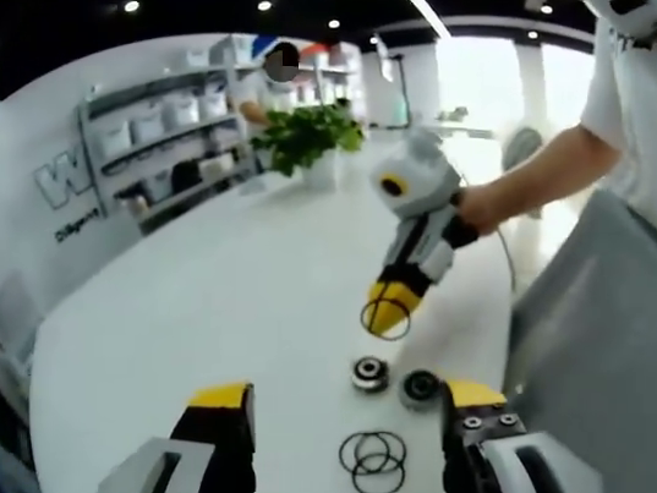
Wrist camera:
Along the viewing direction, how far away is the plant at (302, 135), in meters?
The depth is 0.77m.
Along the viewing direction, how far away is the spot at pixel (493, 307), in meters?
The depth is 0.29m.
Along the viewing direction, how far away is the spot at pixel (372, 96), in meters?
The depth is 4.61m.
